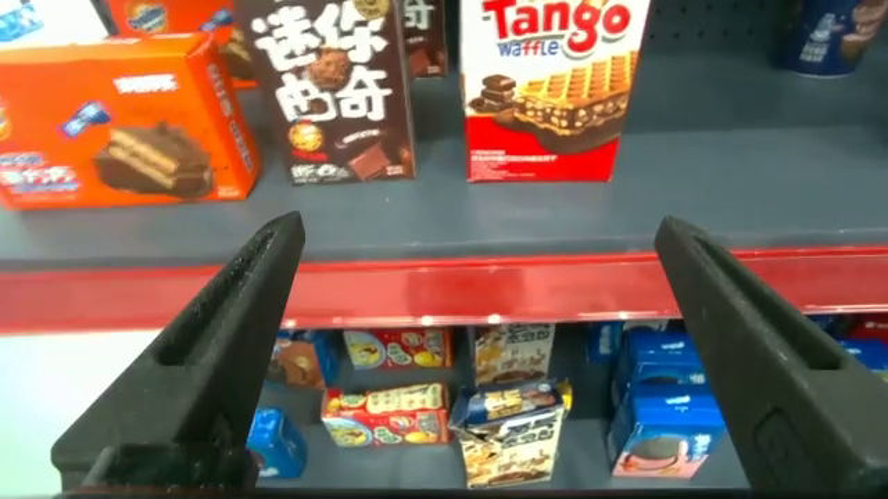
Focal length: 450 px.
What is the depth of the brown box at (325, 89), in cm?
27.1
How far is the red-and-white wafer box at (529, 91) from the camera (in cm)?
25.7
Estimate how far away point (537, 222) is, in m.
0.267
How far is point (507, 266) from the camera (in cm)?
25.5
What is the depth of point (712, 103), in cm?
36.8
